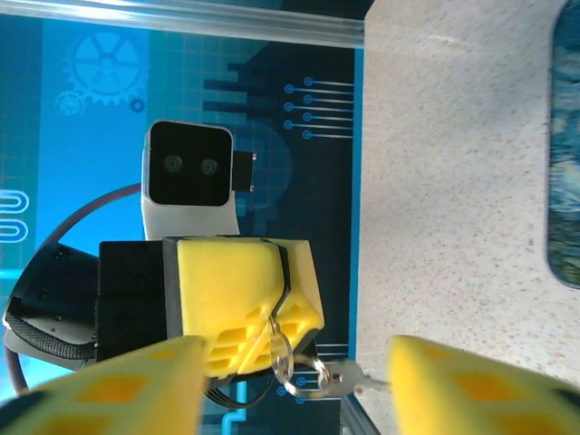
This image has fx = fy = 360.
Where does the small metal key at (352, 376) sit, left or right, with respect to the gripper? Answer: Easy: right.
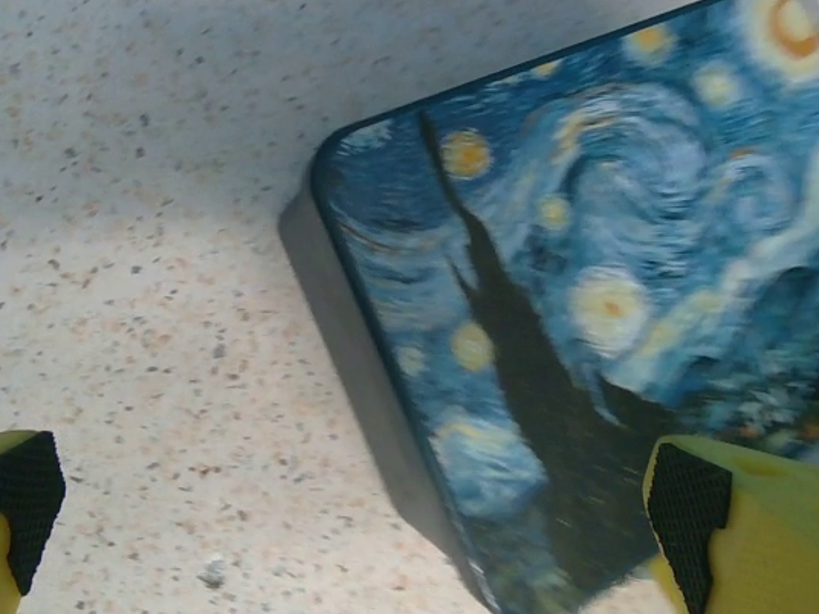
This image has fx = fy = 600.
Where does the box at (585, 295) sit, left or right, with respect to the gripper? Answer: Easy: right.
